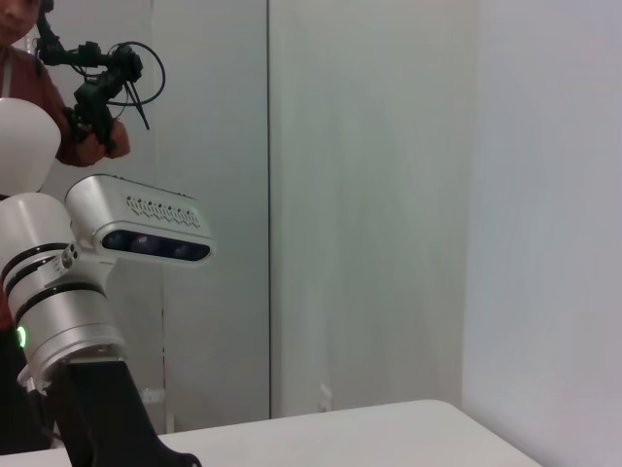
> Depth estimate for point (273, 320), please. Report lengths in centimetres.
around 182.3 centimetres
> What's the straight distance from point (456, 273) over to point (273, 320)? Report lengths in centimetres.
around 90.3 centimetres
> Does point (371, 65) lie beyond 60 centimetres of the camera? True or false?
true
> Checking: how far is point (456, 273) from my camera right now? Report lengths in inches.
around 40.5 inches
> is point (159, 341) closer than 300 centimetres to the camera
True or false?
true
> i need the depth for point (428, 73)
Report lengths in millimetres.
around 1090 millimetres
